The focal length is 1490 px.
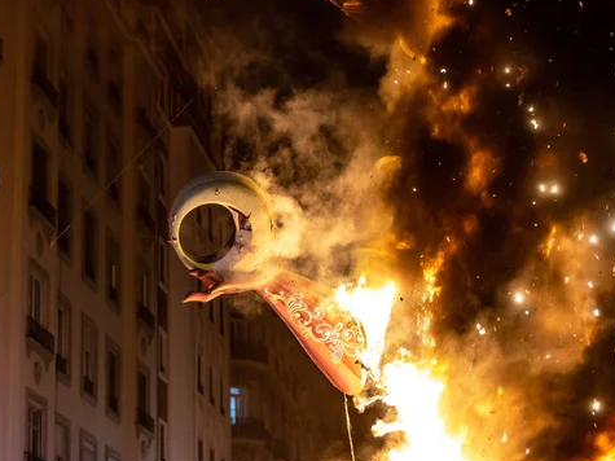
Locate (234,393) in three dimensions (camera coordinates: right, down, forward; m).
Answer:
(-2.20, 4.94, 45.36)

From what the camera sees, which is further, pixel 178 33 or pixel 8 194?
pixel 178 33

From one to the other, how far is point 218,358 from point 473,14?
2586 cm

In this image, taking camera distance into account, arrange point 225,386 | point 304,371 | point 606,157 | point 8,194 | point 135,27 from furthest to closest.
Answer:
point 304,371 → point 225,386 → point 135,27 → point 8,194 → point 606,157

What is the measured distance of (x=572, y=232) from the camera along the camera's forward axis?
17704 mm

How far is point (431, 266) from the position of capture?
18.7m

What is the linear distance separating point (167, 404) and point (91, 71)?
9.12 m

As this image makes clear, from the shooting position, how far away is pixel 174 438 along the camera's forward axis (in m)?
37.1

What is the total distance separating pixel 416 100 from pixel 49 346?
442 inches

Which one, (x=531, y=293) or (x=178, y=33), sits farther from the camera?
(x=178, y=33)

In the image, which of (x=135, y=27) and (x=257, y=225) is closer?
(x=257, y=225)

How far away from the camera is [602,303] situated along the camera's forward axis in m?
17.6

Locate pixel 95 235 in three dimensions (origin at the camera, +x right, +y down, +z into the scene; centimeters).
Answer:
(-454, 10, 3185)

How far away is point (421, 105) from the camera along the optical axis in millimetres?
19077

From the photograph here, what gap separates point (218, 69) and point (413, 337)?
35.0ft

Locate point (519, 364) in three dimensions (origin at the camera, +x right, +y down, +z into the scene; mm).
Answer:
(2565, 1619, 18059)

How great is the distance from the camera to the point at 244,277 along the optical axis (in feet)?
62.9

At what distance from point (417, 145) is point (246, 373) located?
27.8 m

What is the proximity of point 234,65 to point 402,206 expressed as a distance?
25.5 feet

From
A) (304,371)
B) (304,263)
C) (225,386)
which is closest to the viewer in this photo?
(304,263)

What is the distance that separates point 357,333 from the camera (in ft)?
62.7

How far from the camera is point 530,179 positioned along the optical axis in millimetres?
17871

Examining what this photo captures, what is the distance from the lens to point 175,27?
1513 inches
